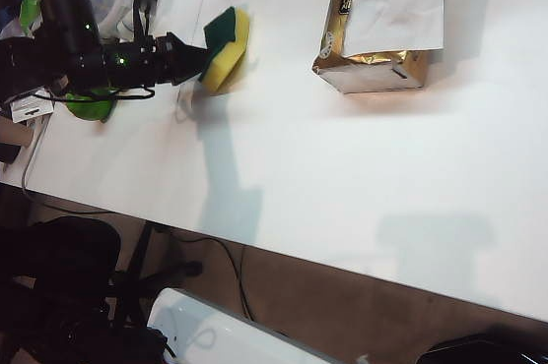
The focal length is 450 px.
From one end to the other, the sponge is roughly 10.3 centimetres.
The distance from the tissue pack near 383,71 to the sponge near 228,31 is 30.1 centimetres.
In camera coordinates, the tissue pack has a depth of 39.2 centimetres.
